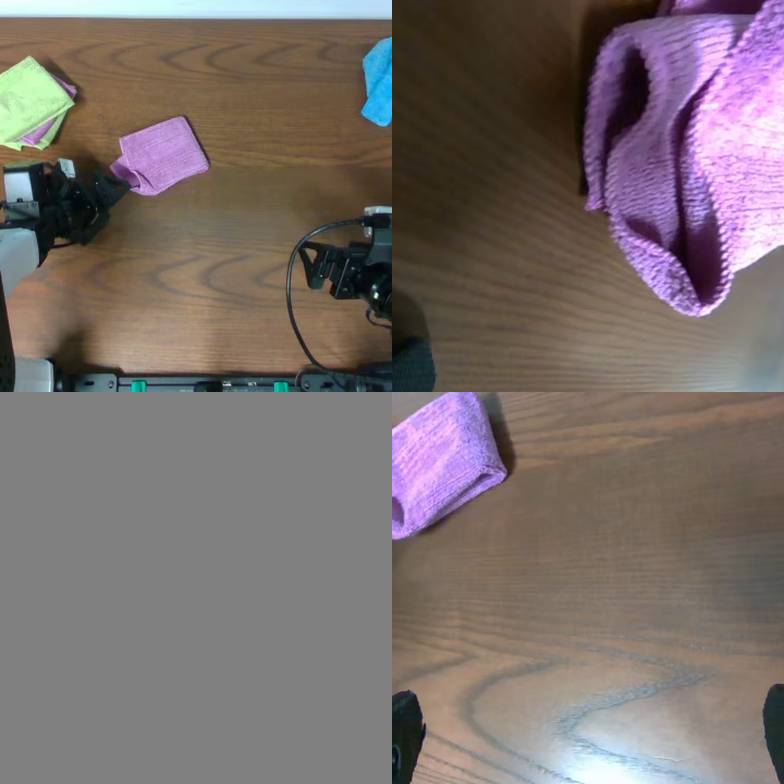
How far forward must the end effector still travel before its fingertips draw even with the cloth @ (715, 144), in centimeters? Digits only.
5.9

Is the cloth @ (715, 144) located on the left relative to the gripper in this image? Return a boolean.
False

